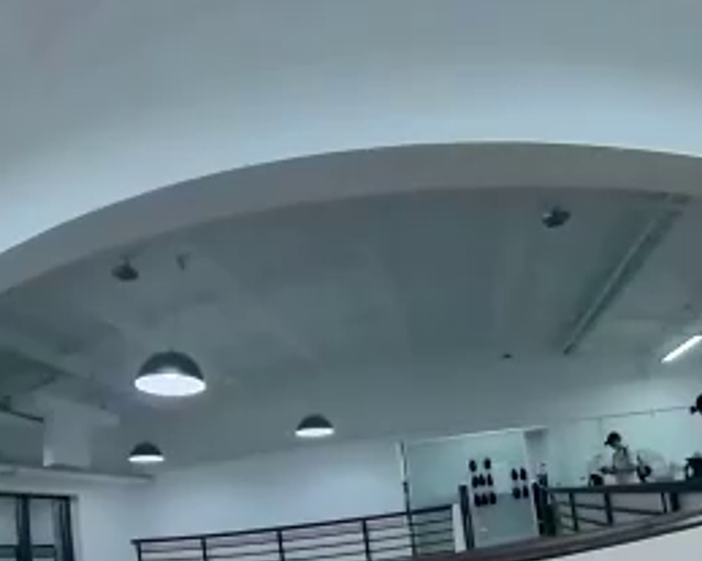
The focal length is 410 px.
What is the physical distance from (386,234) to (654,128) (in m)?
2.406

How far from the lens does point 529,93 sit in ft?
4.425

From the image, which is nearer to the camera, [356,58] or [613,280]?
[356,58]

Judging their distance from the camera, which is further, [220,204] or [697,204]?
[697,204]

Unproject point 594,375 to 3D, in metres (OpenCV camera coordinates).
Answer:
(3.046, 1.103, 4.500)

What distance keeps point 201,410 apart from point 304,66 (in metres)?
4.907

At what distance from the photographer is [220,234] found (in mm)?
3487

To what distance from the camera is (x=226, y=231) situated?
346.8 cm

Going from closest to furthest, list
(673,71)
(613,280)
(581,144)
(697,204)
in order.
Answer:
(581,144)
(673,71)
(697,204)
(613,280)

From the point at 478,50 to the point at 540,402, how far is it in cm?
429.5

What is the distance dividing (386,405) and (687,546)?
4.646m

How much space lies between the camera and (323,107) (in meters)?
1.479

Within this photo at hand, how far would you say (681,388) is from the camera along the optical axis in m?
4.101

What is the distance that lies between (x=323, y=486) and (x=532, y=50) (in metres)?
4.995

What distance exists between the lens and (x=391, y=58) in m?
1.565

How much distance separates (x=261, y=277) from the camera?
3.977m

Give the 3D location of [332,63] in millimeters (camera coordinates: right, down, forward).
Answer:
(-112, -797, 1610)

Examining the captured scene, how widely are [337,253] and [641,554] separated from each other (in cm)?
329.9

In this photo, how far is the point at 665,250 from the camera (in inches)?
129.08

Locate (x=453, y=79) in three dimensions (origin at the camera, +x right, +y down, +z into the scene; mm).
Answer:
(303, -711, 1439)

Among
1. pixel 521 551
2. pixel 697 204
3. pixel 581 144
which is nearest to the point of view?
pixel 521 551

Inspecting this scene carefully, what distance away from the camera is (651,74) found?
1338 millimetres

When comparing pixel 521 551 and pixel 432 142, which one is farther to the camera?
pixel 432 142
